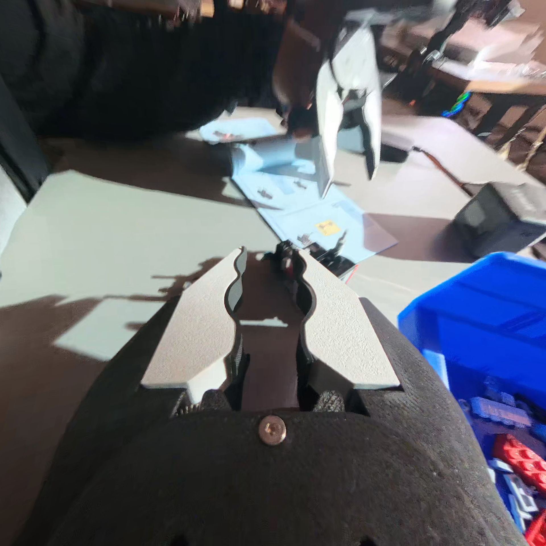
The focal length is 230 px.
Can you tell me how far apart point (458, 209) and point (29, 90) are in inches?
21.99

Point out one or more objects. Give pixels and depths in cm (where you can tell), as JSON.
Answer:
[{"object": "model", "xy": [288, 263]}, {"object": "table", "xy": [118, 224], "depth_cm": 24.7}, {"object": "booklet", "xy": [310, 206], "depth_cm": 29.7}]

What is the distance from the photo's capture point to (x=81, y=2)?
0.26 metres

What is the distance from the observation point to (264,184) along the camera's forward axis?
317mm

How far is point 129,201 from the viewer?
0.27 meters

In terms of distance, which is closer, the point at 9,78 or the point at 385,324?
the point at 385,324

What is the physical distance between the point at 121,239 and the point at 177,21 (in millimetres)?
265

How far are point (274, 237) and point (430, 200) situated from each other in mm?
251

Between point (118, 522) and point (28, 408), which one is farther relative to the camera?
point (28, 408)

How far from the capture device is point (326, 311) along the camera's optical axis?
3.48 inches

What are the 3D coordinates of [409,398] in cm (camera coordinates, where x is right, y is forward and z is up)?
(3.6, 6.1, -3.4)

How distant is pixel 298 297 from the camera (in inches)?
4.34

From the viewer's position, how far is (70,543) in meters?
0.04

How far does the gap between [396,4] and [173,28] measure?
0.24 m

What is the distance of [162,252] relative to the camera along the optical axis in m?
0.23

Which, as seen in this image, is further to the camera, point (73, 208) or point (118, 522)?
point (73, 208)

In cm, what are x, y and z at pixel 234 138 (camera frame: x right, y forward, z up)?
(-6.6, 39.0, 23.0)

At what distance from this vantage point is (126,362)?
6.8 centimetres
